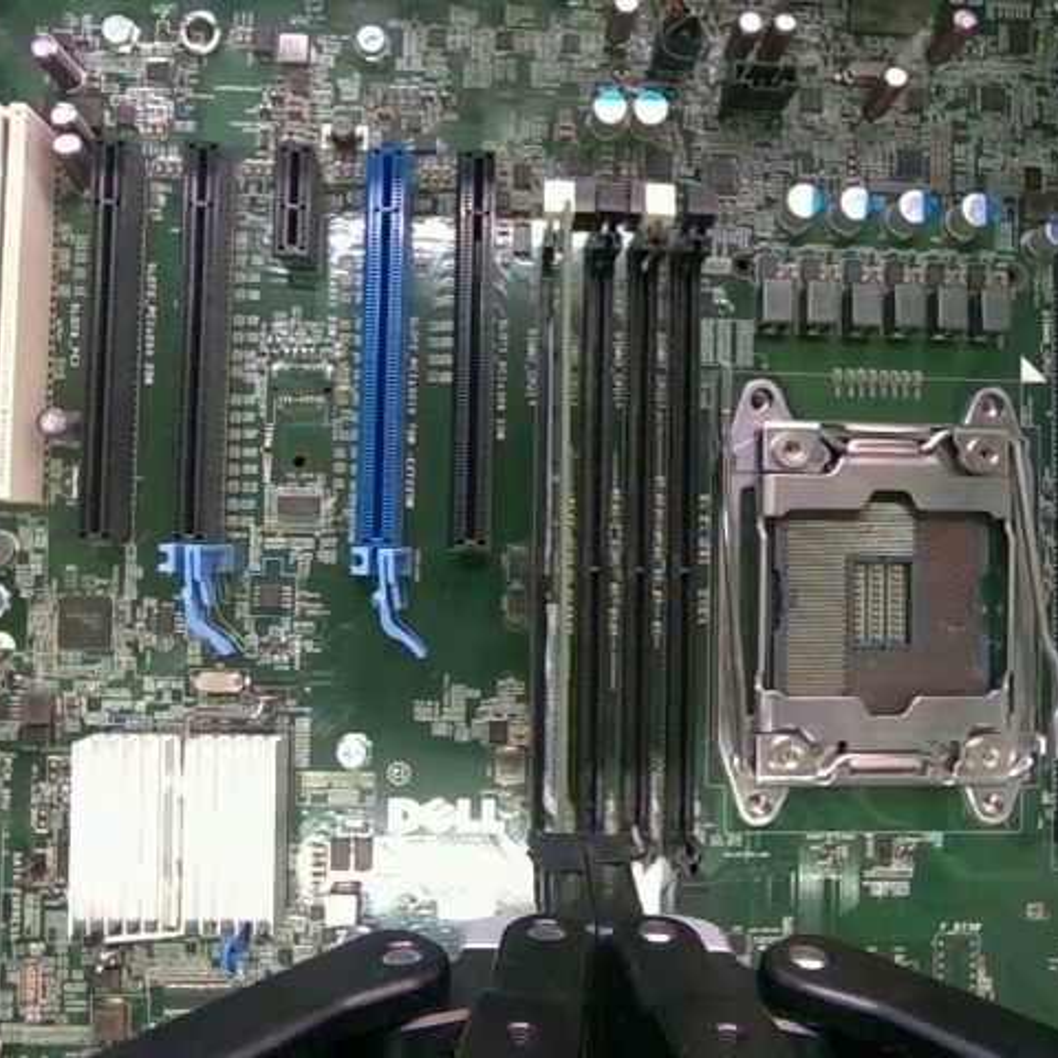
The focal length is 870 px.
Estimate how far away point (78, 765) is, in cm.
18.7
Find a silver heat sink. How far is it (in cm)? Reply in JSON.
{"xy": [175, 834], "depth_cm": 18.8}
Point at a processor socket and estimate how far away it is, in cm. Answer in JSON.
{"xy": [891, 576], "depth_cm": 20.4}
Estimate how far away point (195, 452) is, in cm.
19.6
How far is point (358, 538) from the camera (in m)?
0.192
